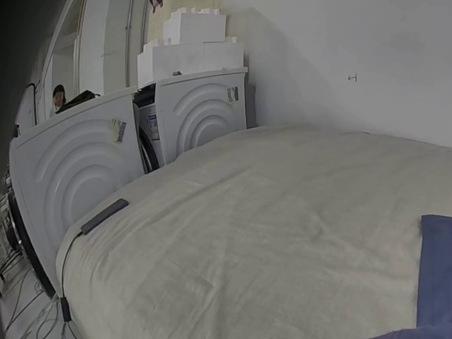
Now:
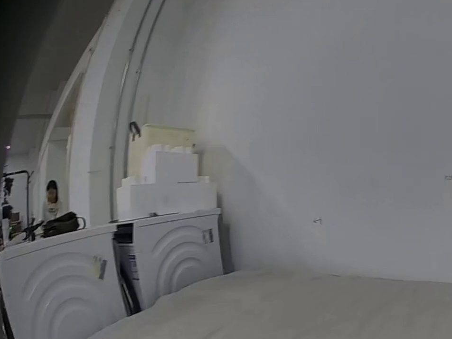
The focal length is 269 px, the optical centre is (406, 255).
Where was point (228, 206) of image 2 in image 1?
[255, 67]
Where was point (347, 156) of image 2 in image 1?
[391, 17]
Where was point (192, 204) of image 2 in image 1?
[218, 63]
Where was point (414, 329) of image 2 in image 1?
[451, 178]
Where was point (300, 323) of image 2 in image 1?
[333, 162]
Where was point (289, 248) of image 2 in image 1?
[318, 105]
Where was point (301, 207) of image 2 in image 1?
[336, 64]
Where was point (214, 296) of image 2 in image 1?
[239, 145]
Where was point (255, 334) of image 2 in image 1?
[285, 170]
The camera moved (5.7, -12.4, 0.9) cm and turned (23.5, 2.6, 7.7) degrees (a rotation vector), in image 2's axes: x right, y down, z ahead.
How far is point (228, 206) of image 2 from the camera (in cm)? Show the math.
Match in image 1: (255, 67)
Lens distortion: too large to triangulate
Depth by eye ≈ 136.1 cm
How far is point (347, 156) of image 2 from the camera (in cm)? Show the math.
Match in image 1: (391, 17)
Lens distortion: too large to triangulate
Depth by eye ≈ 120.7 cm
